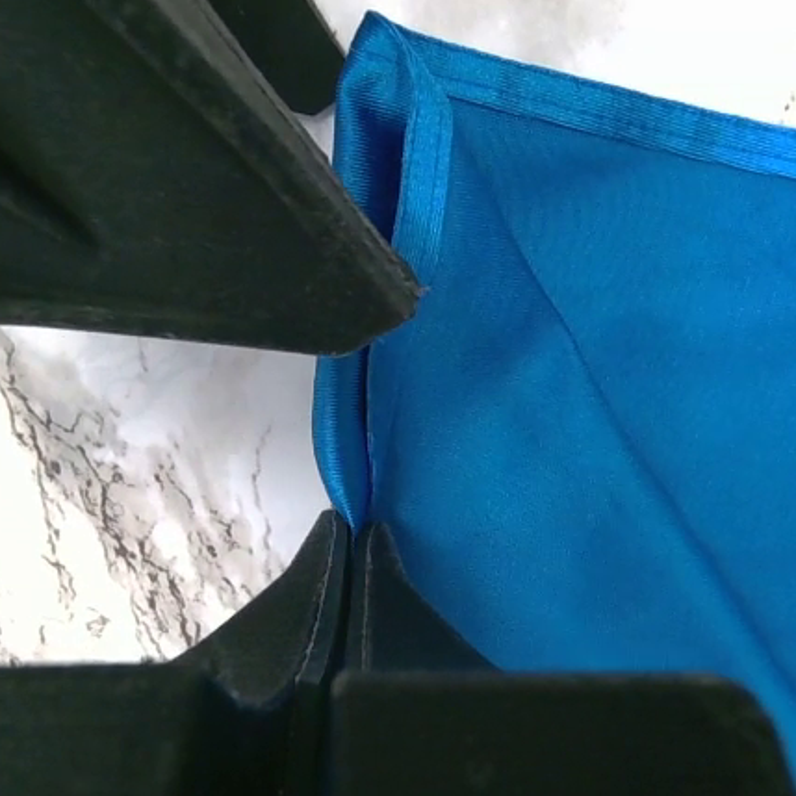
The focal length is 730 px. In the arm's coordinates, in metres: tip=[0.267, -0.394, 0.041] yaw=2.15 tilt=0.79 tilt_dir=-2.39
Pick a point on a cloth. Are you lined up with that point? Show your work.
Cloth: at (667, 431)
Where the gripper would land if lowered vertically: (383, 519)
Error right in the image: about 0.064 m
Error up in the image: about 0.021 m
Image right, in the arm's axes = (cos(yaw), sin(yaw)) = (cos(2.15), sin(2.15)) = (-0.547, 0.837)
Image up, in the arm's axes = (-sin(yaw), cos(yaw)) = (-0.837, -0.547)
Move = error right * image right + error up * image up = 0.064 * (-0.547, 0.837) + 0.021 * (-0.837, -0.547) = (-0.053, 0.042) m
Target = tip + move = (0.267, -0.394) + (-0.053, 0.042) = (0.214, -0.352) m
Length of the move = sqrt((-0.053)^2 + 0.042^2) = 0.068 m
Lined up (within 0.02 m)? 0.068 >= 0.02, so no
